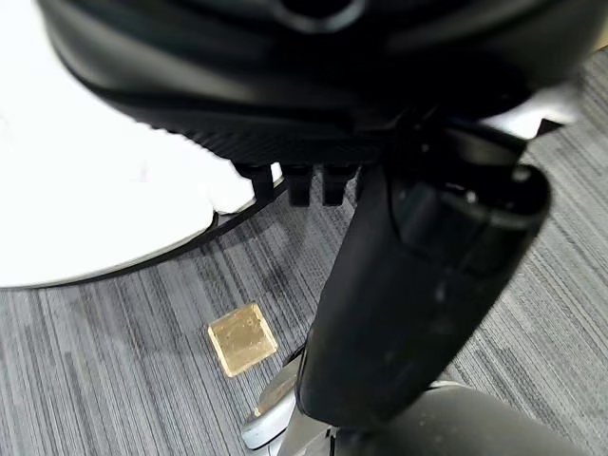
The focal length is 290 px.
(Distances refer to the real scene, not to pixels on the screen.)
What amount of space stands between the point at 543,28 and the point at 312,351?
3.06 inches

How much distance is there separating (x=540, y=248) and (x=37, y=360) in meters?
1.163

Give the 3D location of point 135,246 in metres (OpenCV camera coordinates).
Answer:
(-0.186, 0.006, 0.292)

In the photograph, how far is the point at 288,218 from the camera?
0.706 meters

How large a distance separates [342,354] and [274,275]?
0.612 metres

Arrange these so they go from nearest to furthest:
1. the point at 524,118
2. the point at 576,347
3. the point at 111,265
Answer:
the point at 524,118 < the point at 111,265 < the point at 576,347

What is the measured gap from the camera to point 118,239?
0.968 ft

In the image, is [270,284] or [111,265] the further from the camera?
[270,284]

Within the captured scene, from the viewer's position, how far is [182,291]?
66.7 centimetres

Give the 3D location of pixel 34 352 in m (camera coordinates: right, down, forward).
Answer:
(-0.644, 0.252, 0.643)

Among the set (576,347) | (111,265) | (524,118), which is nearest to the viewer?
(524,118)

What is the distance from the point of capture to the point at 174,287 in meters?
0.671

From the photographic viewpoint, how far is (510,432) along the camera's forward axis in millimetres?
81

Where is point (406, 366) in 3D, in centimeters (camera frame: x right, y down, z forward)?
(1.8, 2.6, 6.0)

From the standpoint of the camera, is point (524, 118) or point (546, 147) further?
point (546, 147)

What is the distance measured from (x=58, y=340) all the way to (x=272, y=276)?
503 millimetres

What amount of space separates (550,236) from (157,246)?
2.601 feet

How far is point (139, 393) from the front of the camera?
0.608 m

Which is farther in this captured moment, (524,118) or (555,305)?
(555,305)

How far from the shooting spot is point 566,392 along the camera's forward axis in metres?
0.581

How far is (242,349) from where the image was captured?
0.623 meters

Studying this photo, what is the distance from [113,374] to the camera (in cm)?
62.2

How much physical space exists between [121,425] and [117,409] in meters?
0.031
